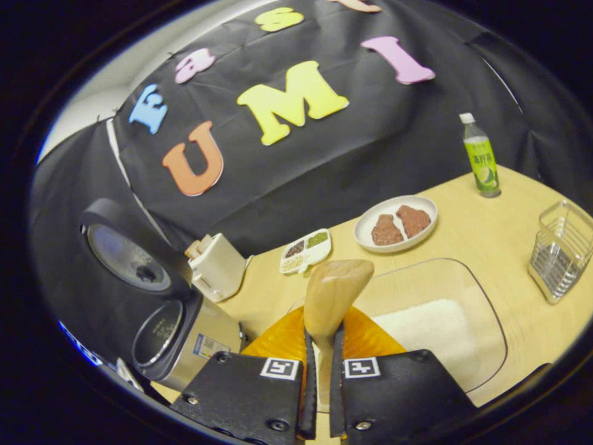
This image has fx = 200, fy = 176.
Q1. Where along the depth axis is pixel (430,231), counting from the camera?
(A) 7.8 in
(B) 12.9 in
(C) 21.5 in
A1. B

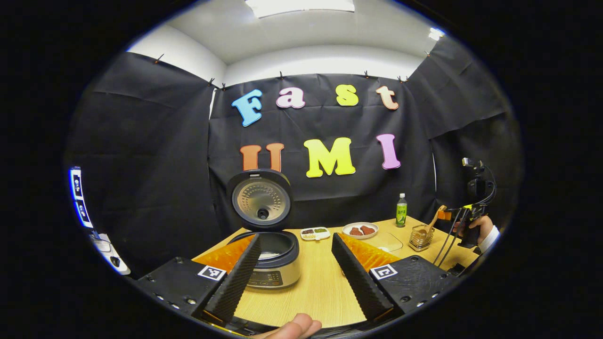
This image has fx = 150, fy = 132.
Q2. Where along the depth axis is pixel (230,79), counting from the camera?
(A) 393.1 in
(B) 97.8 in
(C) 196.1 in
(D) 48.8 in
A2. D

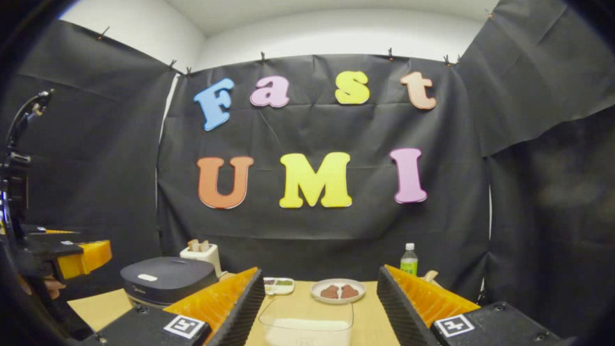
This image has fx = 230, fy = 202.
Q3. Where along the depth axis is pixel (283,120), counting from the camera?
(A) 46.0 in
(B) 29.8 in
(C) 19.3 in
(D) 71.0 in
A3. A

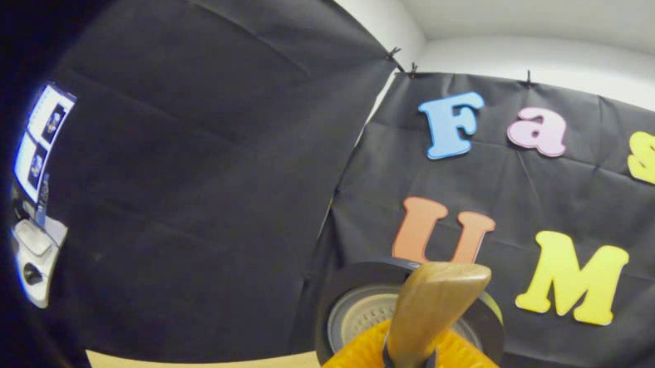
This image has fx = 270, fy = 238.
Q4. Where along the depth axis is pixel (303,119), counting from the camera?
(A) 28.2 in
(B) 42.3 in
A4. B

